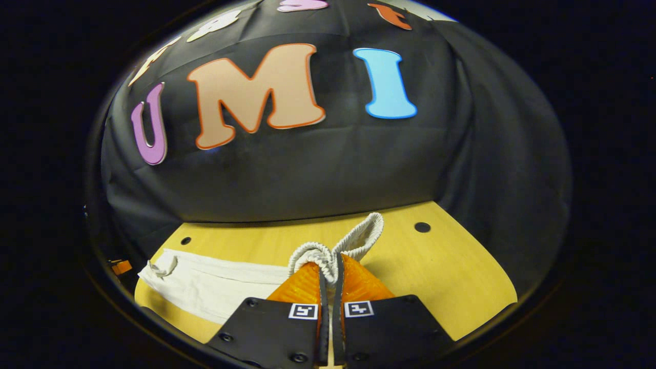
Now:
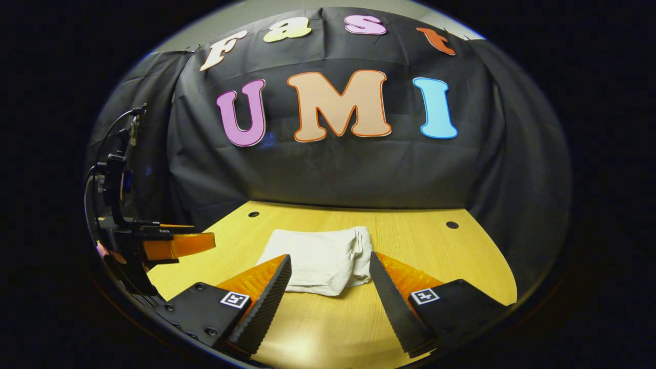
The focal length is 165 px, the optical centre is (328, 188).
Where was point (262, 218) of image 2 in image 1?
[194, 244]
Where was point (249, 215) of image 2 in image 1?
[182, 242]
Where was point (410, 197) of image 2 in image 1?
[364, 198]
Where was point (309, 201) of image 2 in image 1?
[238, 221]
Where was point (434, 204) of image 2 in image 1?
[397, 201]
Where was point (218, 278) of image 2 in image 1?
out of view
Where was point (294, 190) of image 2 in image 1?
[218, 210]
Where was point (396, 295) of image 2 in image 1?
on the gripper
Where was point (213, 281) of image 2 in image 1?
out of view
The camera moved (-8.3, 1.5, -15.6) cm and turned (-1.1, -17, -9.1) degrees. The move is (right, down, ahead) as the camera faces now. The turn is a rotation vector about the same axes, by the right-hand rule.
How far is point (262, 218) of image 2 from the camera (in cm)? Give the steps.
Match in image 1: (194, 244)
Lens distortion: too large to triangulate
Estimated depth ≈ 67.8 cm
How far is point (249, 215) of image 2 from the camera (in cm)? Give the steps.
Match in image 1: (182, 242)
Lens distortion: too large to triangulate
Estimated depth ≈ 69.8 cm
